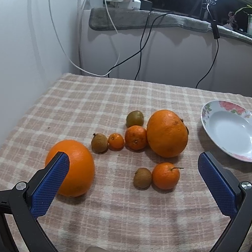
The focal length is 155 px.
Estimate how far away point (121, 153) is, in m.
0.236
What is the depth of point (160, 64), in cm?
56.2
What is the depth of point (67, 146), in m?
0.172
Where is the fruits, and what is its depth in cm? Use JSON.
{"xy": [137, 137], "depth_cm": 23.5}
